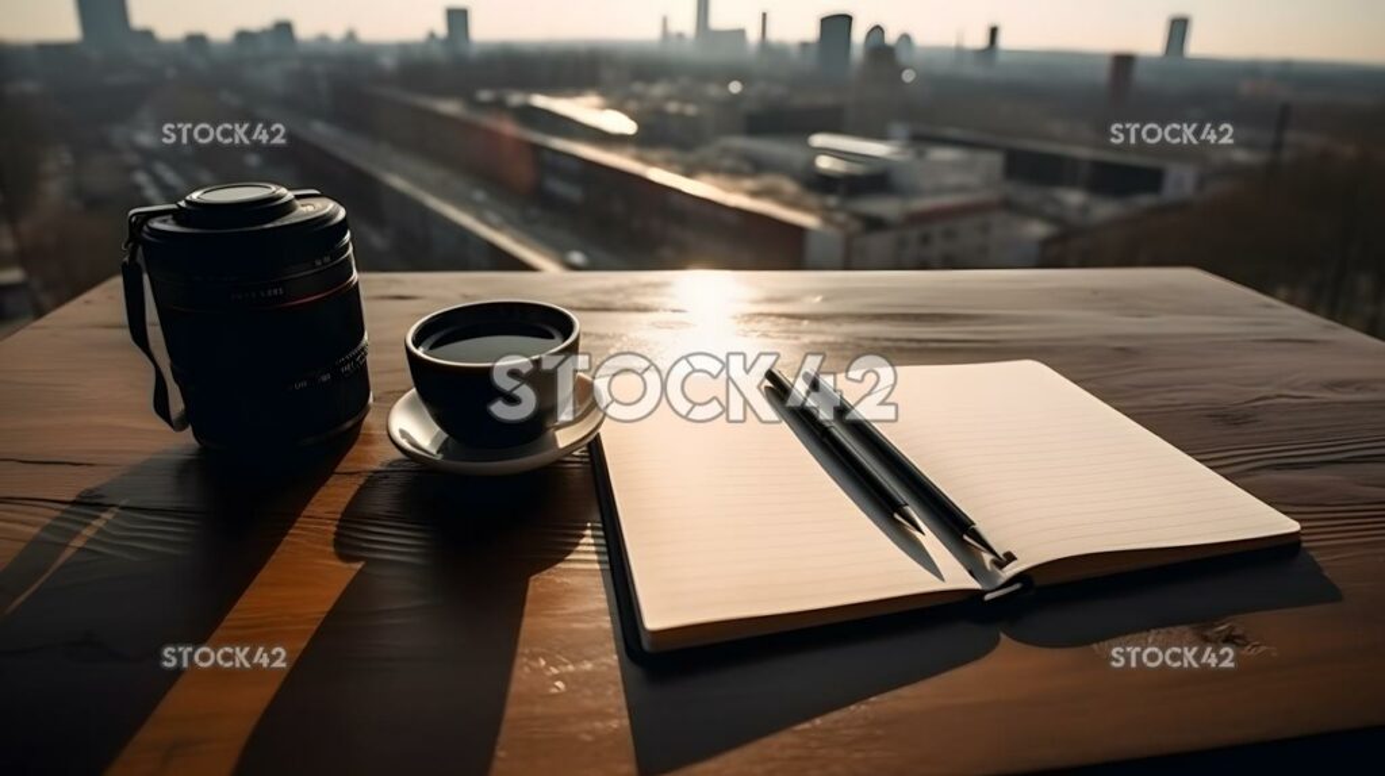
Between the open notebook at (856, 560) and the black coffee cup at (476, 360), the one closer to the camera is the open notebook.
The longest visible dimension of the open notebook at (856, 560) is 280 mm.
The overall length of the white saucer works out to 94 mm.
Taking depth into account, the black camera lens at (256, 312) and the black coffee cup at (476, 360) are 94 mm apart.
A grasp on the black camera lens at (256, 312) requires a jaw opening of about 98 mm.
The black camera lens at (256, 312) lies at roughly 461 mm from the camera.
